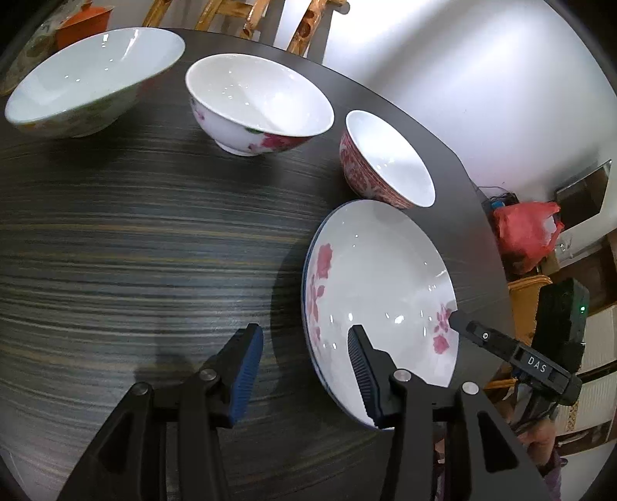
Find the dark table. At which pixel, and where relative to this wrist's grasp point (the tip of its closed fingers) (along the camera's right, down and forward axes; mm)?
[135,239], offset (-97, -50, -21)

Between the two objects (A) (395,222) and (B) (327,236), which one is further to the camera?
(A) (395,222)

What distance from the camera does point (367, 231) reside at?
0.586 feet

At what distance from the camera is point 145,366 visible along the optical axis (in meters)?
0.093

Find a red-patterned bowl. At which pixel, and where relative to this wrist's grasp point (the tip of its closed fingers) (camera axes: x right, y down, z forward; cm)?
[385, 162], offset (8.7, -14.4, 9.3)

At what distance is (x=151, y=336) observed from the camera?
10.0cm

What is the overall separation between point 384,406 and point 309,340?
0.175 feet

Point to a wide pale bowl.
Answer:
(89, 77)

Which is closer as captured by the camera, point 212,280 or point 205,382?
point 205,382

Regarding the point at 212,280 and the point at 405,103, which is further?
the point at 405,103

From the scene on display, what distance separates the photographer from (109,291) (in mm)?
94

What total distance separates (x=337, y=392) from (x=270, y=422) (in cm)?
4.4

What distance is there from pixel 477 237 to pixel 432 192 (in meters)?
0.321

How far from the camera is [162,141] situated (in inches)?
5.31

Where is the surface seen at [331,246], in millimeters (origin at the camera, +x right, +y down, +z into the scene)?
(18, -13, 155)

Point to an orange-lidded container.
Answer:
(83, 23)

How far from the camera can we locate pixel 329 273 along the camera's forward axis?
0.157 metres

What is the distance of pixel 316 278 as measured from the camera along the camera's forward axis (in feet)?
0.461

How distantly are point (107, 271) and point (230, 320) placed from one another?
77mm

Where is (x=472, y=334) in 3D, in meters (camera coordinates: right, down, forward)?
(0.149, 0.061, 0.164)

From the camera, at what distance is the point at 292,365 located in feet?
0.443

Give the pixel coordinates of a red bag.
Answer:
(528, 231)
